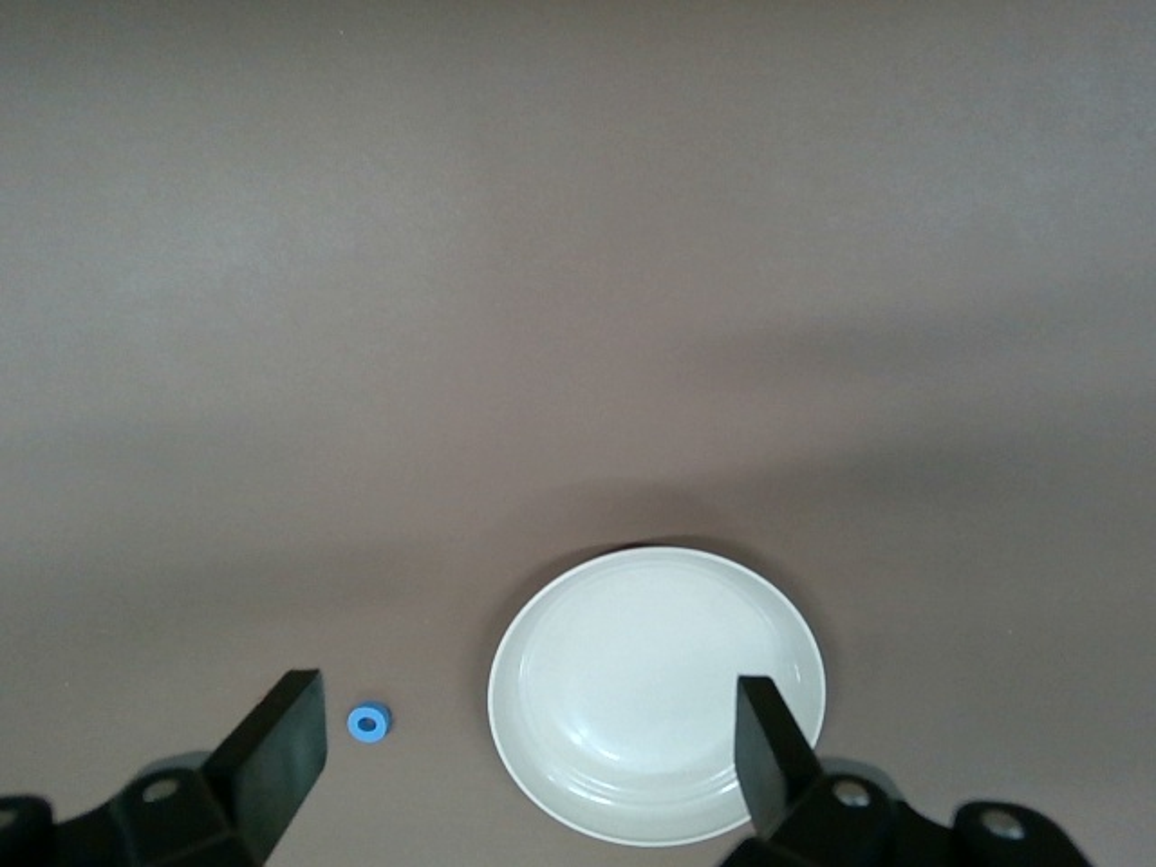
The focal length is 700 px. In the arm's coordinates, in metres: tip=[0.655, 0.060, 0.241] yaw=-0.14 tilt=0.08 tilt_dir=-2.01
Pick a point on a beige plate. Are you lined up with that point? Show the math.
Beige plate: pixel (654, 694)
Going straight down, the gripper lands at: (568, 461)
Gap right in the image ≈ 0.050 m
Gap up in the image ≈ -0.148 m
Image right, in the arm's axes = (cos(yaw), sin(yaw)) = (cos(-0.14), sin(-0.14)) = (0.990, -0.140)
Image up, in the arm's axes = (-sin(yaw), cos(yaw)) = (0.140, 0.990)
Move = gap right · image right + gap up · image up = 0.050 · (0.990, -0.140) + (-0.148) · (0.140, 0.990) = (0.029, -0.154) m
Target = tip + move = (0.655, 0.060) + (0.029, -0.154) = (0.684, -0.094) m
Distance to move = √(0.029² + (-0.154)²) = 0.157 m
Lined up (within 0.02 m)? 0.157 ≥ 0.02, so no
